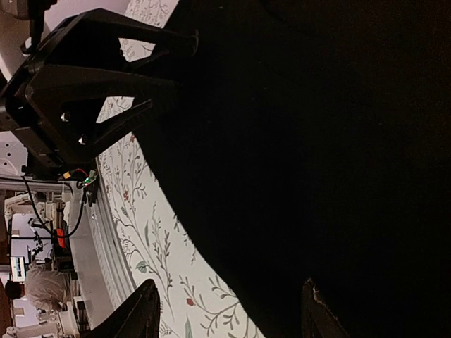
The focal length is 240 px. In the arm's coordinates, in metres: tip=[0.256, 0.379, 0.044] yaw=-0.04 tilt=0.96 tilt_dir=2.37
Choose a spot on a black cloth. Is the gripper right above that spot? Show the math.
Black cloth: at (299, 160)
Going straight down, the gripper lands at: (276, 272)
Offset right in the image ≈ 0.016 m
Offset up in the image ≈ 0.058 m
Image right, in the arm's axes = (cos(yaw), sin(yaw)) = (cos(-0.04), sin(-0.04)) = (0.999, -0.040)
Image up, in the arm's axes = (-sin(yaw), cos(yaw)) = (0.040, 0.999)
Move = offset right × image right + offset up × image up = 0.016 × (0.999, -0.040) + 0.058 × (0.040, 0.999) = (0.018, 0.057) m
Target = tip + move = (0.256, 0.379) + (0.018, 0.057) = (0.274, 0.436) m
Length of the move = √(0.018² + 0.057²) = 0.060 m
Lined up (within 0.02 m)? 0.060 ≥ 0.02, so no
